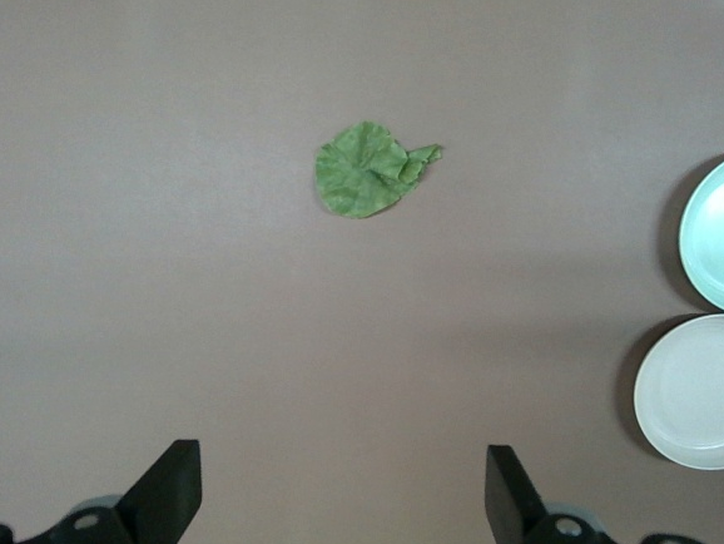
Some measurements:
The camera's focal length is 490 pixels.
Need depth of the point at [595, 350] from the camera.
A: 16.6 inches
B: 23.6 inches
B
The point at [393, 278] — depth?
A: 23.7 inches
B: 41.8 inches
A
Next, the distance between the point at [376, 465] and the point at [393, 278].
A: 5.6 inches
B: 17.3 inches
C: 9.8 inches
C
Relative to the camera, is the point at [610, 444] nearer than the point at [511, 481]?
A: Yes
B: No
B
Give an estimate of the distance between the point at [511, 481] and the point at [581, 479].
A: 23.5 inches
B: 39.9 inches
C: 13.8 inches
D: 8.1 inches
A
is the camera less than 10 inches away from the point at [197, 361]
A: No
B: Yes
A
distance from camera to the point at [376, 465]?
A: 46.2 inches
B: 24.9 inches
B
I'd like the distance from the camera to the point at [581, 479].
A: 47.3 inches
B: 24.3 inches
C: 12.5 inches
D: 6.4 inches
B
